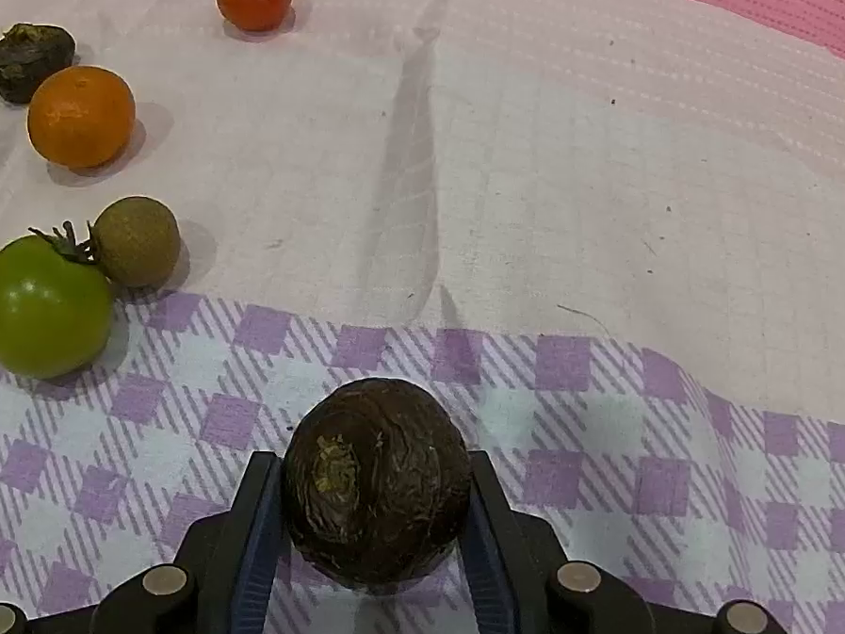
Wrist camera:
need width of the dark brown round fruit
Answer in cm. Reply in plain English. About 3.6 centimeters.
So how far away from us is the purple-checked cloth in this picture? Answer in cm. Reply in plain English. The purple-checked cloth sits about 12.3 centimeters away.
